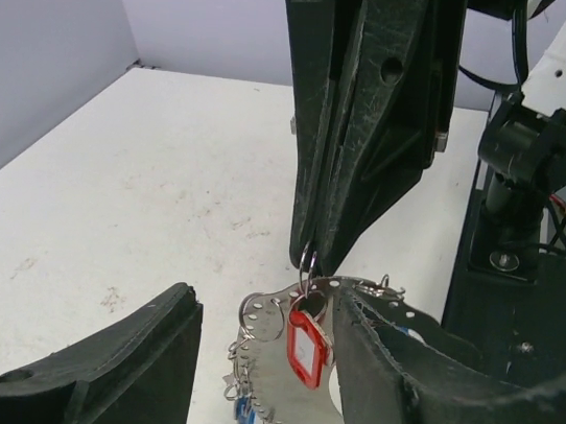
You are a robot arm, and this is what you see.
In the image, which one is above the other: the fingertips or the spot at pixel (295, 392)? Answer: the fingertips
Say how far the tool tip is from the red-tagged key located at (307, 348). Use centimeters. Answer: 5.7 centimeters
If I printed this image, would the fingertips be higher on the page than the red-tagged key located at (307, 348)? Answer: yes
